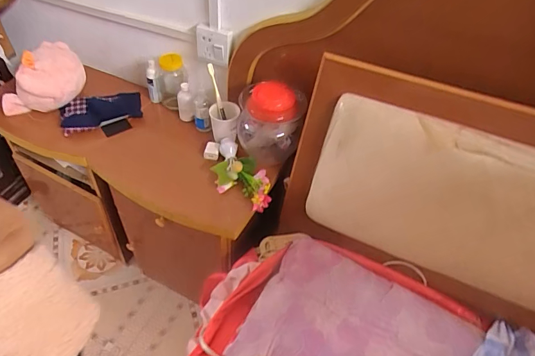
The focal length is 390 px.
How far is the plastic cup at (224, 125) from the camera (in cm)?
93.1
